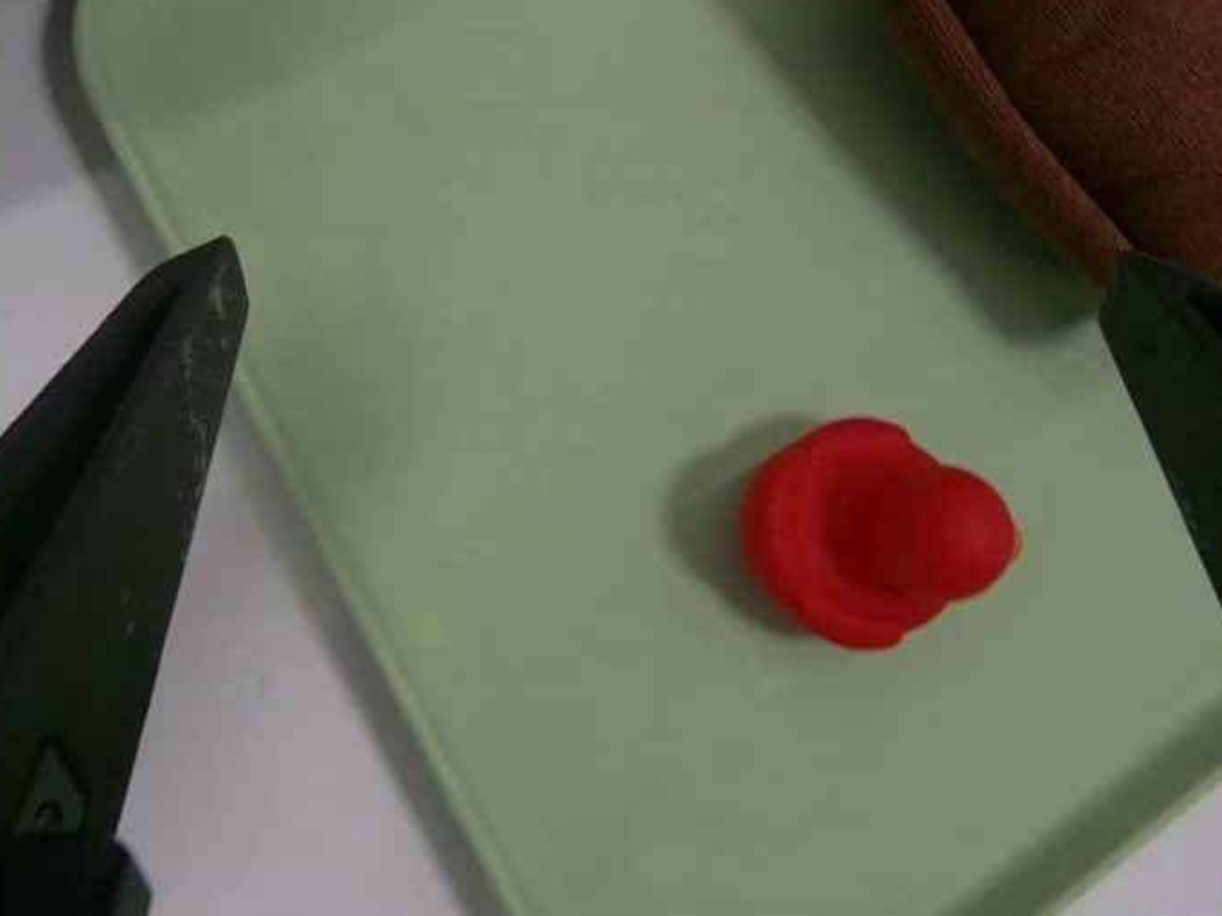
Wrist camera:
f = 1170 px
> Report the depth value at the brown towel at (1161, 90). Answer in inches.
9.1in
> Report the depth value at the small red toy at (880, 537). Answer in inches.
8.8in
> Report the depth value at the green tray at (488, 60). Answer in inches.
10.2in
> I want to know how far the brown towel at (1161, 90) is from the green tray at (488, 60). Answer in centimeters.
14.0cm
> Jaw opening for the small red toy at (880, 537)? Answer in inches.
1.7in
